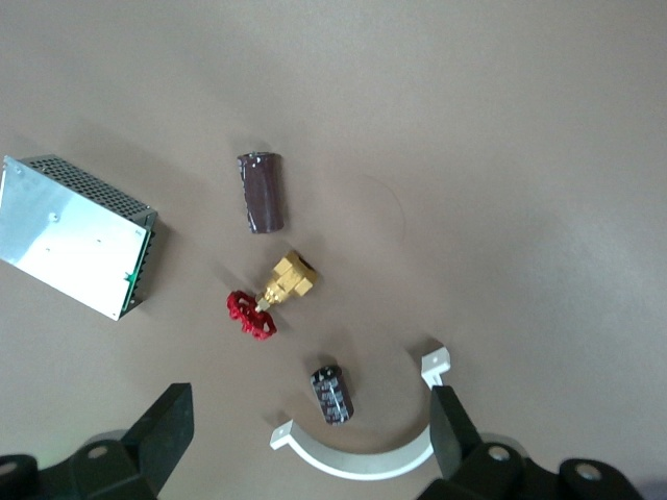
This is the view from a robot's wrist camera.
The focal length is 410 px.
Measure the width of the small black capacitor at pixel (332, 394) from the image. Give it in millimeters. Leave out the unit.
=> 29
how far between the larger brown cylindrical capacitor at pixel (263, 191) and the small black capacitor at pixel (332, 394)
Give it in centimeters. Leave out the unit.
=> 19.1
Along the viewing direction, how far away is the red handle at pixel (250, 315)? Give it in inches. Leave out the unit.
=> 13.4
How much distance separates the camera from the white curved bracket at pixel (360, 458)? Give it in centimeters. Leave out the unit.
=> 41.4
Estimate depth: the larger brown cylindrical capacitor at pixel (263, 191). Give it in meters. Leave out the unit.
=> 0.313
